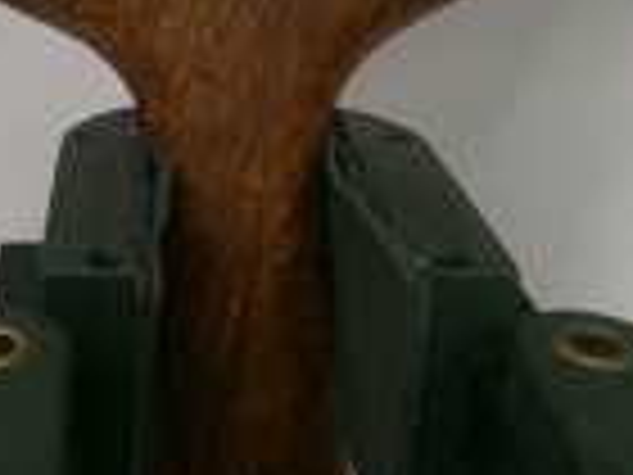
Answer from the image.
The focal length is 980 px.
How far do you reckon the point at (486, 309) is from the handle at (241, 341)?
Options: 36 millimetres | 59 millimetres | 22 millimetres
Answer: 22 millimetres
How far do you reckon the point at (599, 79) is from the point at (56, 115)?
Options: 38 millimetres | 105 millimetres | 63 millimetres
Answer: 105 millimetres
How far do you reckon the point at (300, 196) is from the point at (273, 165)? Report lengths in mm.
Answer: 4 millimetres
